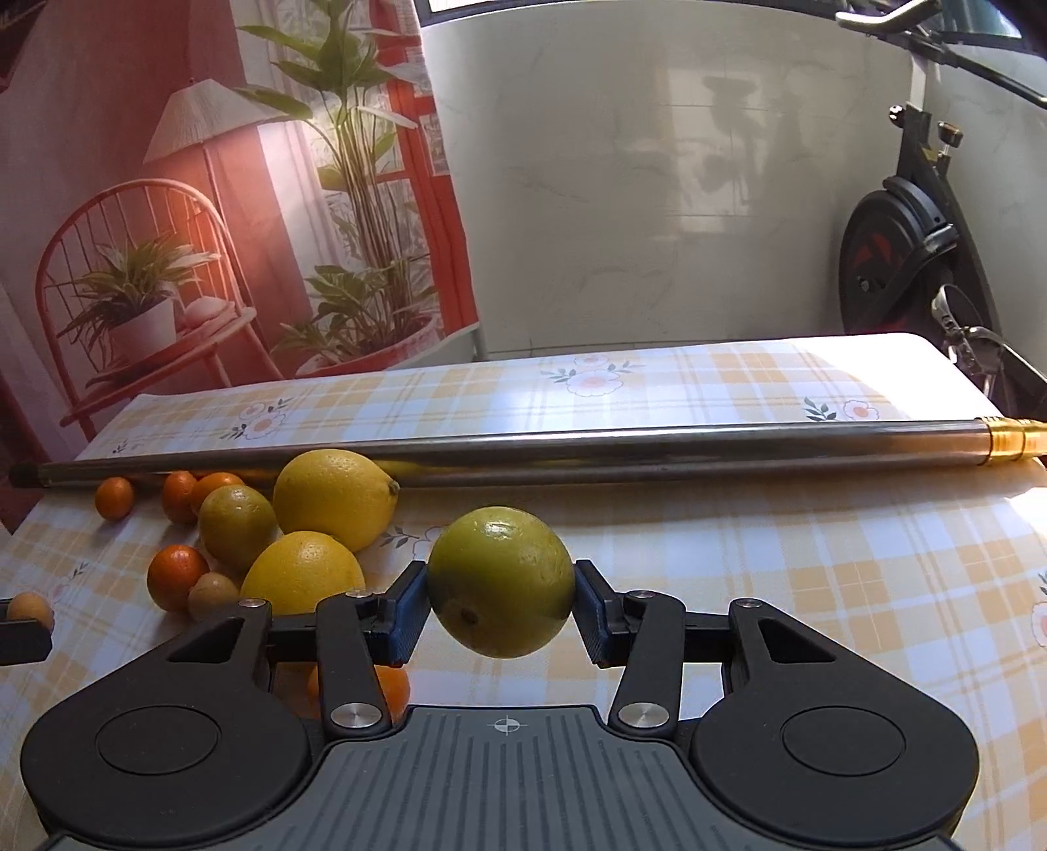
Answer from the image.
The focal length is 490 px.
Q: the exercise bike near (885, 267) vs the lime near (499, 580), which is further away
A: exercise bike
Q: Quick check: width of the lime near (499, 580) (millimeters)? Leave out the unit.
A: 40
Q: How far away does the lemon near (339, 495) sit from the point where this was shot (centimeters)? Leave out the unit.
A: 22.1
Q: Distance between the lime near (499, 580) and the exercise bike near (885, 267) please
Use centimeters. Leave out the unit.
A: 115.2
